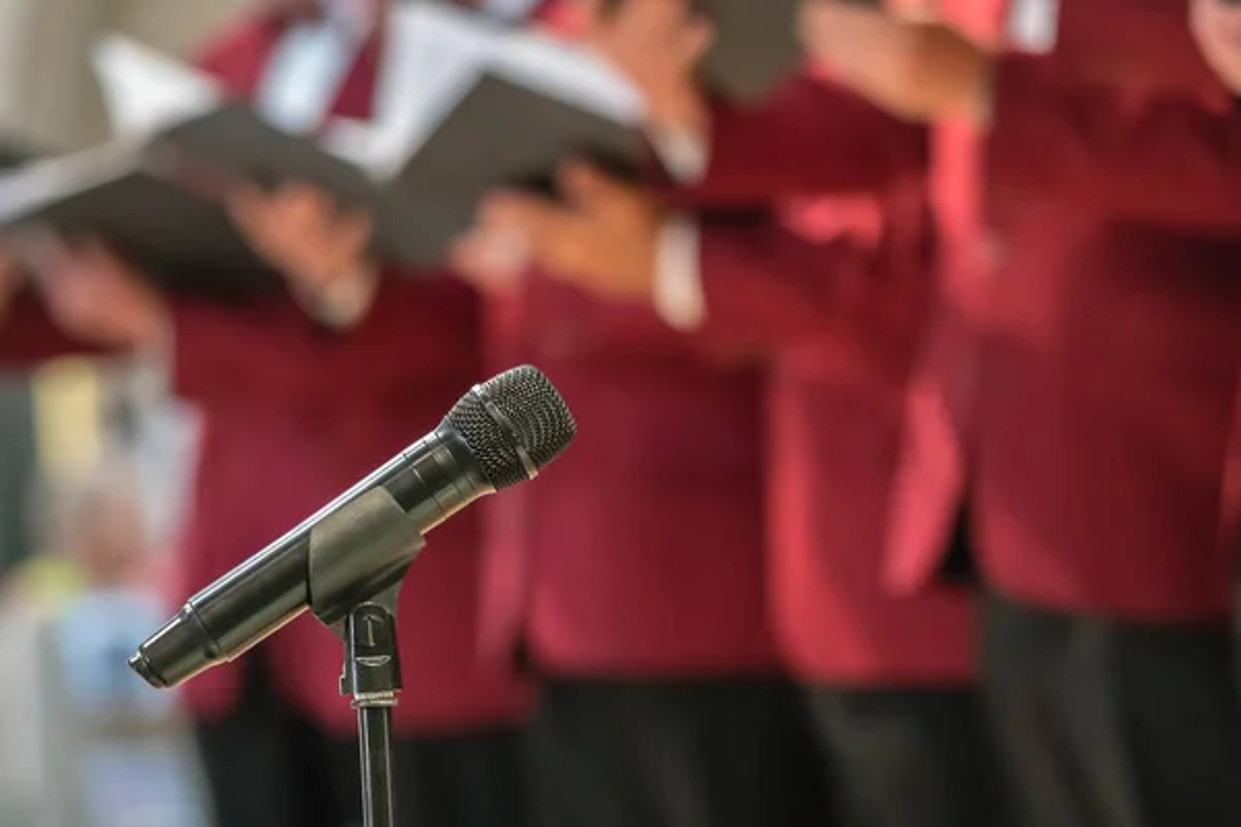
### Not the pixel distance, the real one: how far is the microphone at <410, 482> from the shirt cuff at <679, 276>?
0.75 m

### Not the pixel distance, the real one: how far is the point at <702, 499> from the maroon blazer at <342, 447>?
0.48 m

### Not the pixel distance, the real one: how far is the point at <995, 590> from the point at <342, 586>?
0.62 m

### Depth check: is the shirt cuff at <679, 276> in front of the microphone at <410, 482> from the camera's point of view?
No

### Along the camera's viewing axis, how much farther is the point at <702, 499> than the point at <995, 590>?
0.37 m

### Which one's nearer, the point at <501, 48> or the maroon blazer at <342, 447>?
The point at <501, 48>

